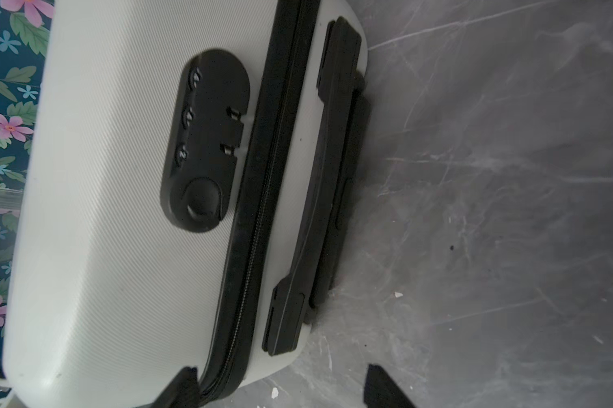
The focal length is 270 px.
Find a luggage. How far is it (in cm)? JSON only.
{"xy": [202, 116], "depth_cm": 13.3}
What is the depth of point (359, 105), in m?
0.222
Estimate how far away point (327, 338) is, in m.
0.252
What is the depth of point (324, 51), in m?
0.179
